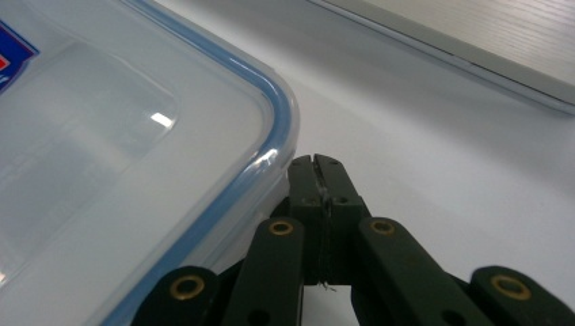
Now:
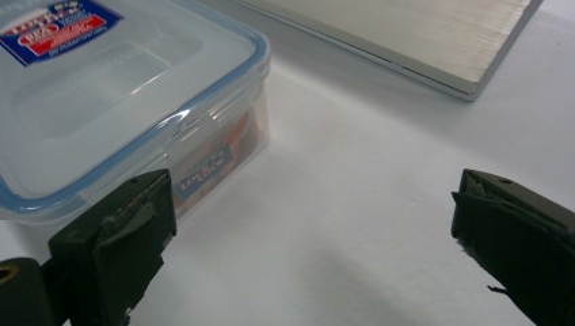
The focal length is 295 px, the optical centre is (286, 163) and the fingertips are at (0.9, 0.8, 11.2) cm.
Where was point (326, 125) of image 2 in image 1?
[368, 165]
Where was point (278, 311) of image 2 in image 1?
out of view
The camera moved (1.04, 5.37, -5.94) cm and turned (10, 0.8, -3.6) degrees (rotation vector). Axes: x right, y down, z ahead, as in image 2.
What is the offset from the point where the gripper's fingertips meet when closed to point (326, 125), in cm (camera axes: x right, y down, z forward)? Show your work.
In image 1: (368, 165)
Lens distortion: small
Without the rotation = (368, 165) rotated by (-10, -0.8, 3.6) degrees = (363, 222)
Disparity in y = 222 - 125 = 97 px
Pixels from centre = 222 - 163 = 59 px
Depth = (focal length × move down - pixels from centre × move ahead) / disparity = (295 × 5.37 - 59 × (-5.94)) / 97 = (1584.15 - (-350.46)) / 97 = 1934.61 / 97 = 19.9 cm
Right of the camera = (x - centre x) × depth / focal length = (326 - 286) × 19.9 / 295 = 2.7 cm
Down from the camera = (y - centre y) × depth / focal length = (125 - 163) × 19.9 / 295 = -2.6 cm
From the fingertips = (right, down, depth) - fingertips = (2.7, -2.6, 19.9) - (0.9, 0.8, 11.2) = (1.8, -3.4, 8.7) cm
Between the fingers? no
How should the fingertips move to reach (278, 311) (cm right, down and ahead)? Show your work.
In image 1: out of view, so can't triangulate
Estimated depth ≈ 13.6 cm
Right of the camera = (x - centre x) × depth / focal length = (278 - 286) × 13.6 / 295 = -0.4 cm
Down from the camera = (y - centre y) × depth / focal length = (311 - 163) × 13.6 / 295 = 6.8 cm
From the fingertips = (right, down, depth) - fingertips = (-0.4, 6.8, 13.6) - (0.9, 0.8, 11.2) = (-1.3, 6.0, 2.4) cm
Between the fingers? no
